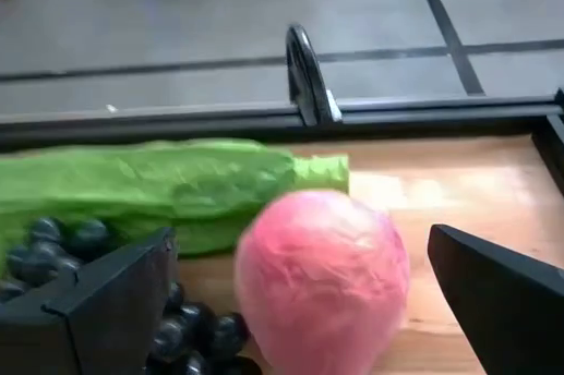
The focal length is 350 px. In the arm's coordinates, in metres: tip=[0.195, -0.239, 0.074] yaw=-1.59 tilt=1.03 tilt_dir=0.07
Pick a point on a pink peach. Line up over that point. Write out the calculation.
Pink peach: pixel (321, 282)
Spot straight below the gripper: (311, 264)
Offset right in the picture ≈ 0.002 m
Offset up in the picture ≈ -0.006 m
Picture right, in the arm's axes = (cos(yaw), sin(yaw)) = (cos(-1.59), sin(-1.59)) = (-0.019, -1.000)
Picture up, in the arm's axes = (-sin(yaw), cos(yaw)) = (1.000, -0.019)
Move = offset right * picture right + offset up * picture up = 0.002 * (-0.019, -1.000) + (-0.006) * (1.000, -0.019) = (-0.006, -0.002) m
Goal = tip + move = (0.195, -0.239) + (-0.006, -0.002) = (0.189, -0.241) m
Length of the move = sqrt((-0.006)^2 + (-0.002)^2) = 0.006 m
Lined up before moving (within 0.02 m)? 0.006 < 0.02, so yes
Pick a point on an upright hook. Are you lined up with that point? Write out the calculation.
Upright hook: pixel (306, 75)
Spot straight below the gripper: (311, 264)
Offset right in the picture ≈ 0.003 m
Offset up in the picture ≈ 0.142 m
Picture right, in the arm's axes = (cos(yaw), sin(yaw)) = (cos(-1.59), sin(-1.59)) = (-0.019, -1.000)
Picture up, in the arm's axes = (-sin(yaw), cos(yaw)) = (1.000, -0.019)
Move = offset right * picture right + offset up * picture up = 0.003 * (-0.019, -1.000) + 0.142 * (1.000, -0.019) = (0.142, -0.006) m
Goal = tip + move = (0.195, -0.239) + (0.142, -0.006) = (0.337, -0.245) m
Length of the move = sqrt(0.142^2 + (-0.006)^2) = 0.142 m
Lined up (within 0.02 m)? 0.142 >= 0.02, so no
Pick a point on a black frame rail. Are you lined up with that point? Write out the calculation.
Black frame rail: pixel (246, 120)
Spot straight below the gripper: (311, 264)
Offset right in the picture ≈ -0.040 m
Offset up in the picture ≈ 0.129 m
Picture right, in the arm's axes = (cos(yaw), sin(yaw)) = (cos(-1.59), sin(-1.59)) = (-0.019, -1.000)
Picture up, in the arm's axes = (-sin(yaw), cos(yaw)) = (1.000, -0.019)
Move = offset right * picture right + offset up * picture up = -0.040 * (-0.019, -1.000) + 0.129 * (1.000, -0.019) = (0.130, 0.038) m
Goal = tip + move = (0.195, -0.239) + (0.130, 0.038) = (0.325, -0.201) m
Length of the move = sqrt(0.130^2 + 0.038^2) = 0.135 m
Lined up (within 0.02 m)? 0.135 >= 0.02, so no
